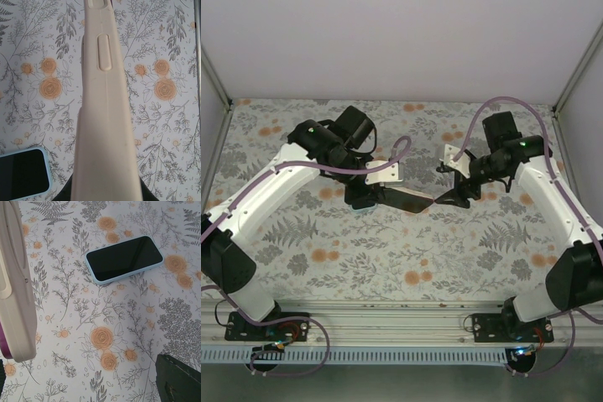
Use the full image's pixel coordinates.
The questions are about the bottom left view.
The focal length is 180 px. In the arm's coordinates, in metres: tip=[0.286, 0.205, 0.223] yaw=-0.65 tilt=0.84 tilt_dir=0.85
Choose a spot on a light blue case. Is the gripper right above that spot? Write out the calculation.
Light blue case: pixel (124, 257)
Where the gripper would land: (73, 374)
Gap right in the picture ≈ 0.097 m
Gap up in the picture ≈ 0.218 m
Picture right, in the arm's axes = (cos(yaw), sin(yaw)) = (cos(-0.65), sin(-0.65)) = (0.796, -0.605)
Picture up, in the arm's axes = (-sin(yaw), cos(yaw)) = (0.605, 0.796)
Move = gap right · picture right + gap up · picture up = 0.097 · (0.796, -0.605) + 0.218 · (0.605, 0.796) = (0.209, 0.115) m
New position = tip + move = (0.286, 0.205) + (0.209, 0.115) = (0.495, 0.320) m
Length of the move = √(0.209² + 0.115²) = 0.239 m
Lined up (within 0.02 m)? 0.239 ≥ 0.02, so no
